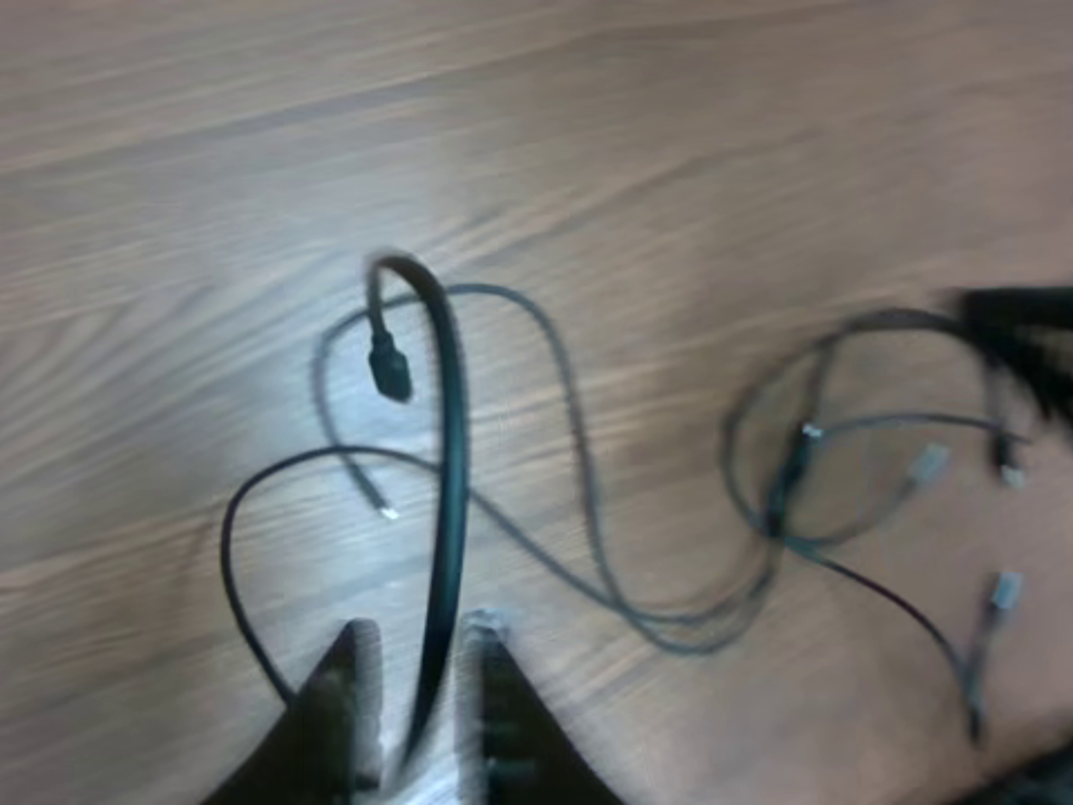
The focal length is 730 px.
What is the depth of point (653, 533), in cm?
47.7
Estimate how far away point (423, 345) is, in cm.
45.3
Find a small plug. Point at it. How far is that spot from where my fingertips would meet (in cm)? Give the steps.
Where the fingertips would meet: at (422, 660), depth: about 9.5 cm
Small plug: at (385, 358), depth: about 44.7 cm
Forward = object depth - fingertip depth = 44.7 - 9.5 = 35.2 cm
Right of the fingertips: about -2.6 cm
Down from the fingertips: about -6.1 cm
Total distance = sqrt(forward^2 + right^2 + down^2) = sqrt(35.2^2 + (-2.6)^2 + (-6.1)^2) = 35.8 cm
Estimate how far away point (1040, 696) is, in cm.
53.8
